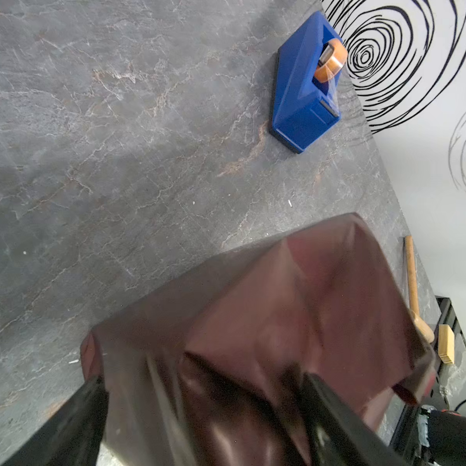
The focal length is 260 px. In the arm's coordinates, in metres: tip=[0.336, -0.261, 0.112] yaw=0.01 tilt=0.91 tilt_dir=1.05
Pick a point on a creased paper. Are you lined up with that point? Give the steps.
Creased paper: at (277, 323)
Going straight down, the gripper lands at: (204, 383)
Offset right in the image ≈ 0.021 m
Offset up in the image ≈ 0.020 m
Image right, in the arm's axes = (cos(yaw), sin(yaw)) = (cos(0.01), sin(0.01)) = (1.000, 0.010)
Image up, in the arm's axes = (-sin(yaw), cos(yaw)) = (-0.010, 1.000)
Move = offset right × image right + offset up × image up = 0.021 × (1.000, 0.010) + 0.020 × (-0.010, 1.000) = (0.021, 0.020) m
New position = tip + move = (0.336, -0.261) + (0.021, 0.020) = (0.357, -0.241) m
Distance to move = √(0.021² + 0.020²) = 0.029 m
Lined up (within 0.02 m)? 0.029 ≥ 0.02, so no
